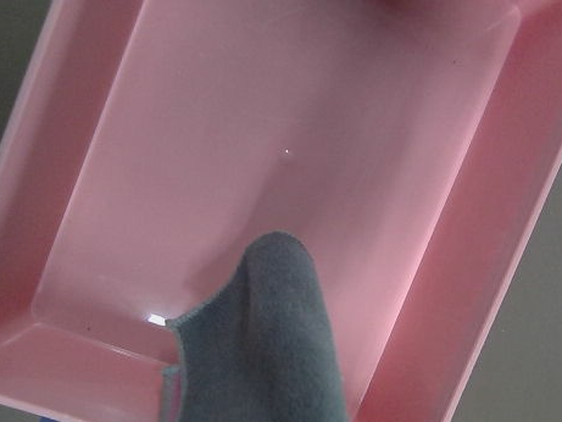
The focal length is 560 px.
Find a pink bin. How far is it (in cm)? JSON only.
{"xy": [395, 133], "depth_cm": 36.7}
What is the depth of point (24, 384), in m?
0.272
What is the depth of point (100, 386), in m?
0.305
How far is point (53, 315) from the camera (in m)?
0.342
